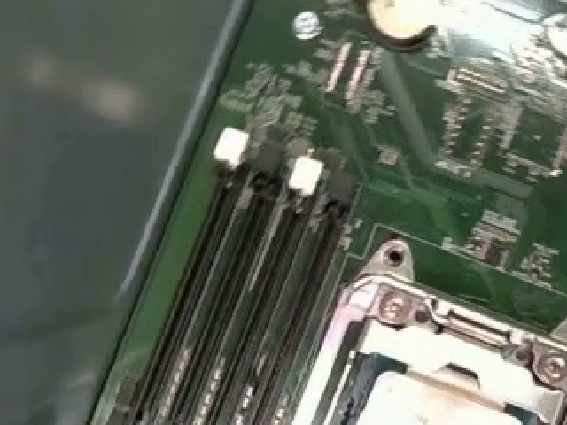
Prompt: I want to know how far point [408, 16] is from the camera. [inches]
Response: 7.5 inches

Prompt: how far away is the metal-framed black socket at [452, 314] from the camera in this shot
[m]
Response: 0.188 meters

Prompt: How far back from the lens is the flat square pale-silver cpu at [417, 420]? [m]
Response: 0.187 meters

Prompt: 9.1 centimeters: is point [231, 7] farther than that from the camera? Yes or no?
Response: yes

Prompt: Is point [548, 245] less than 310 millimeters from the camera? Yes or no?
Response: yes

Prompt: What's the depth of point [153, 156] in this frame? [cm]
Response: 18.4 centimeters

